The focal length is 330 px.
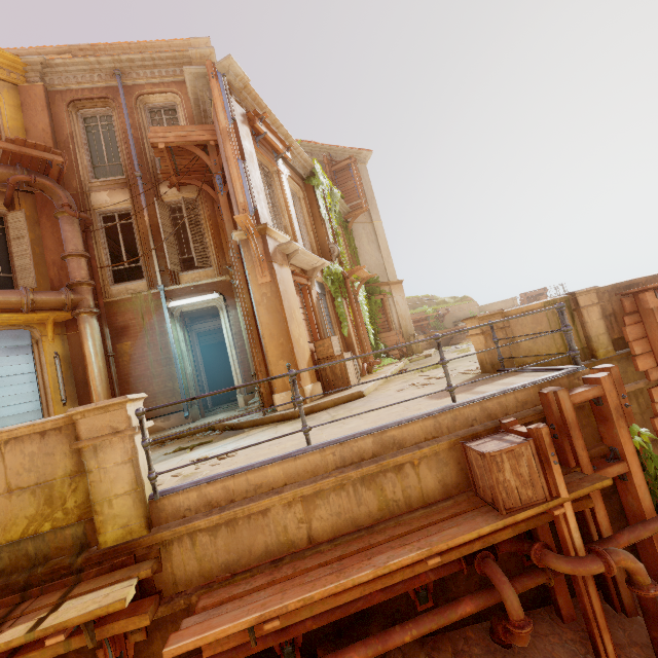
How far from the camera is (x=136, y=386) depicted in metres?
10.5

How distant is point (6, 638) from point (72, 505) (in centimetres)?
107

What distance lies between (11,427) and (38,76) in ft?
45.7

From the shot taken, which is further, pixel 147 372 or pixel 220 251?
pixel 220 251

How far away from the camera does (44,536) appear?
344 cm

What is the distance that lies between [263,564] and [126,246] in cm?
1619

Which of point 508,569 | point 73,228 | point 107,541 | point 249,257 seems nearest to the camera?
point 107,541

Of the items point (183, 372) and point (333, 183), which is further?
point (333, 183)

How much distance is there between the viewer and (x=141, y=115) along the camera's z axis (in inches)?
471

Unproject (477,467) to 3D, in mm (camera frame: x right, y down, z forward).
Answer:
(1733, 1613, 3838)

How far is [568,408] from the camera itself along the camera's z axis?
164 inches

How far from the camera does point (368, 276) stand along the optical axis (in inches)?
624

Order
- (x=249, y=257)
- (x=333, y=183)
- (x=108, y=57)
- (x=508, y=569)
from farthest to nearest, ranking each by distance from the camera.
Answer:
1. (x=333, y=183)
2. (x=108, y=57)
3. (x=249, y=257)
4. (x=508, y=569)

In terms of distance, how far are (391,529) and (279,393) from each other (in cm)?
466

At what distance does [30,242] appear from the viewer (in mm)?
10328

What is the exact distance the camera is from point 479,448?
377 cm

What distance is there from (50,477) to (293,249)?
704 cm

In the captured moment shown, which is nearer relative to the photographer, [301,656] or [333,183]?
[301,656]

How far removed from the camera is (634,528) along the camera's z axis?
4031 mm

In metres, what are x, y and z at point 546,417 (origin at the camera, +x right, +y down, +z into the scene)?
(2.85, 1.17, 4.31)

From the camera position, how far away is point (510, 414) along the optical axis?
14.7ft

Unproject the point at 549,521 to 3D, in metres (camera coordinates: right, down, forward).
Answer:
(2.61, 2.28, 3.90)

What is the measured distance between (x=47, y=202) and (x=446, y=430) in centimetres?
1357
